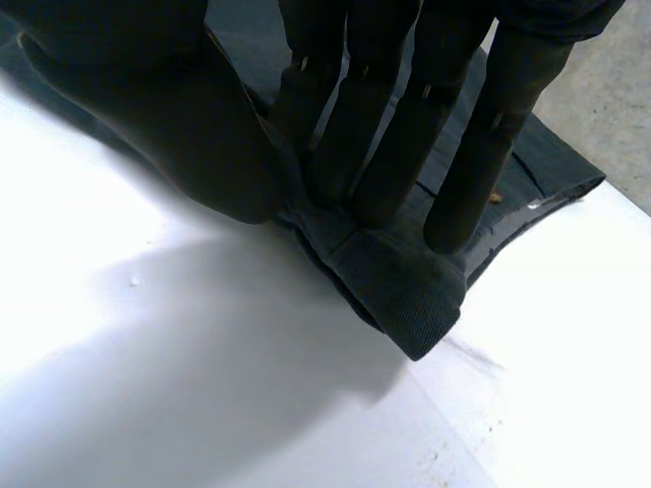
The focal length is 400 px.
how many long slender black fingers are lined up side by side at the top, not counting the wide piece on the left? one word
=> Four
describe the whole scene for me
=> Black gripper fingers are pressed against a piece of dark cloth with a folded edge. The cloth lies on a pale surface with some specks and shadows on it. A rough grey floor shows in the upper right corner.
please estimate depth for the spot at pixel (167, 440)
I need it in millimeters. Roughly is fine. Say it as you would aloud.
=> One hundred eleven millimetres
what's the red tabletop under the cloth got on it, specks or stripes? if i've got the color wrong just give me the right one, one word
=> White
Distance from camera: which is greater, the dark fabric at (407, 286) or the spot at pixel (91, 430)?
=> The dark fabric at (407, 286)
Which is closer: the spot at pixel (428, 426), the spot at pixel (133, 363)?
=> The spot at pixel (133, 363)
